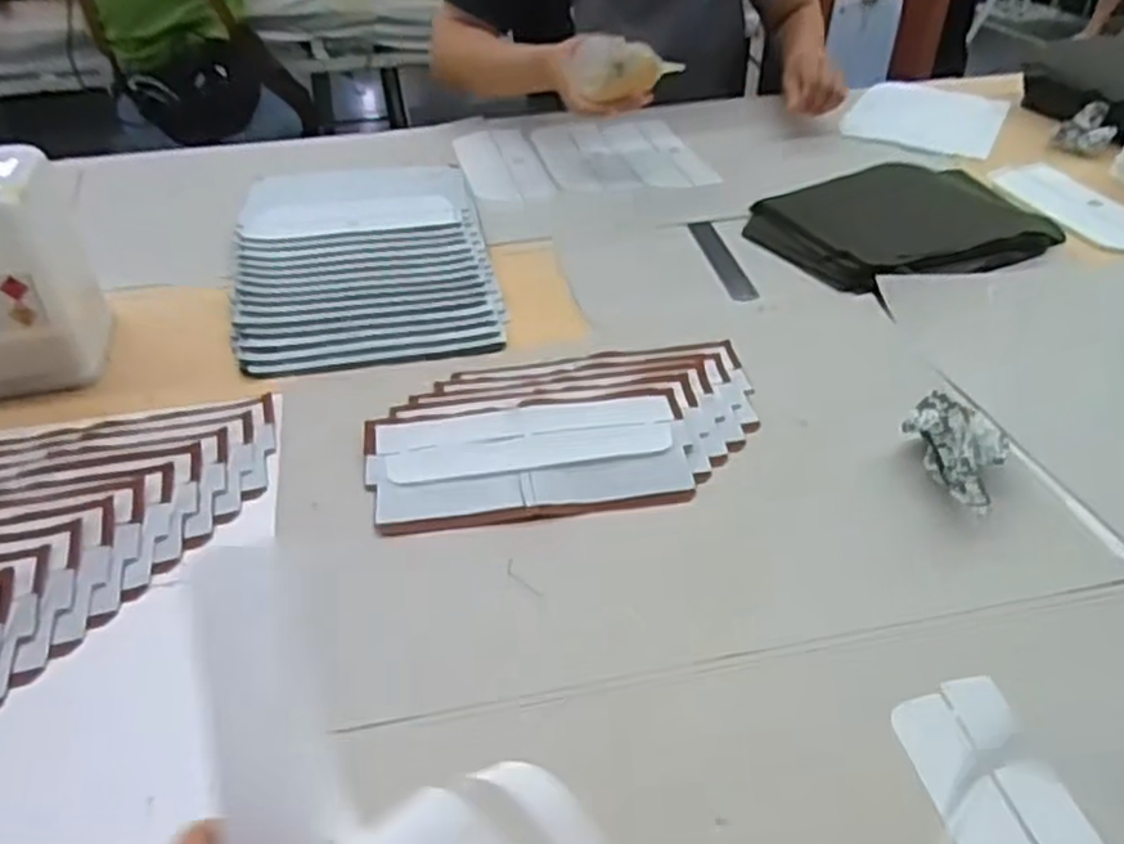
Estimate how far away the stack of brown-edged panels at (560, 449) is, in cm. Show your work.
Opposite edges: (362, 462), (756, 413)
Physical size ≈ 31.5 cm
Size in pixels = √((756 − 362)² + (462 − 413)²) = 397 px
Focal length ≈ 830 px
Depth = focal length × physical size ÷ size in pixels = 830 × 31.5 ÷ 397 = 65.9 cm
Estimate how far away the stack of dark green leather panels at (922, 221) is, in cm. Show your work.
Opposite edges: (743, 231), (1064, 239)
Physical size ≈ 35.6 cm
Size in pixels = √((1064 − 743)² + (239 − 231)²) = 321 px
Depth = focal length × physical size ÷ size in pixels = 830 × 35.6 ÷ 321 = 92.0 cm
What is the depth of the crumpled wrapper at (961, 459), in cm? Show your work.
Opposite edges: (900, 425), (990, 500)
Physical size ≈ 8.5 cm
Size in pixels = √((990 − 900)² + (500 − 425)²) = 117 px
Depth = focal length × physical size ÷ size in pixels = 830 × 8.5 ÷ 117 = 60.3 cm
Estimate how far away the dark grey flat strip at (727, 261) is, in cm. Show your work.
Opposite edges: (696, 222), (749, 302)
Physical size ≈ 10.2 cm
Size in pixels = √((749 − 696)² + (302 − 222)²) = 96 px
Depth = focal length × physical size ÷ size in pixels = 830 × 10.2 ÷ 96 = 88.2 cm
